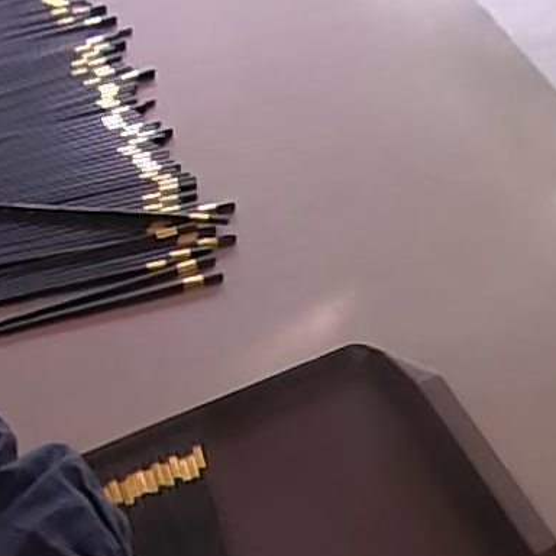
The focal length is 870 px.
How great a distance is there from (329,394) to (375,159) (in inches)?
14.50

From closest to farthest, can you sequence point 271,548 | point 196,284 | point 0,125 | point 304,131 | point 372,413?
point 271,548 → point 372,413 → point 196,284 → point 0,125 → point 304,131

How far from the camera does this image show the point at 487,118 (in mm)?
1027

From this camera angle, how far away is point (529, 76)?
1.04 m

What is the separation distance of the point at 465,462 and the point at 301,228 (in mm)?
360

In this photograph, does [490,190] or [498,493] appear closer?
[498,493]

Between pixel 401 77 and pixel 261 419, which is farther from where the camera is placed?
pixel 401 77

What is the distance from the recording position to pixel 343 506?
2.294ft

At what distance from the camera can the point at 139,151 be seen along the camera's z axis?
2.978 ft

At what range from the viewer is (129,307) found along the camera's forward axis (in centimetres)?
80.6

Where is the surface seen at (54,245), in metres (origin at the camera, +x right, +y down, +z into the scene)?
(-0.216, -0.032, 0.828)

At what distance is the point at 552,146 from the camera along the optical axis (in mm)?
1019

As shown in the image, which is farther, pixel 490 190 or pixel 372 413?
pixel 490 190

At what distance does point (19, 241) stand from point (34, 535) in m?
0.50

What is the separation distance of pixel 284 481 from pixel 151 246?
27.1 cm

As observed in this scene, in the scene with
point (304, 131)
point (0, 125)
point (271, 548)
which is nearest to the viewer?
point (271, 548)

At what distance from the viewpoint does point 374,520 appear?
2.271 ft

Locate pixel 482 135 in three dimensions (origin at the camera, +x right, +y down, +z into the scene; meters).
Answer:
(0.237, -0.165, 1.030)

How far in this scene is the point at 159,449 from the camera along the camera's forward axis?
0.71 m

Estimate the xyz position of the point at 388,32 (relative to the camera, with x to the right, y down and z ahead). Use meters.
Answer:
(0.132, -0.293, 1.062)

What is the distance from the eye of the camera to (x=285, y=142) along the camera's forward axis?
102.6 cm

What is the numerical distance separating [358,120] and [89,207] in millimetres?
349

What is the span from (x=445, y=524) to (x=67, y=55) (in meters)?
0.65
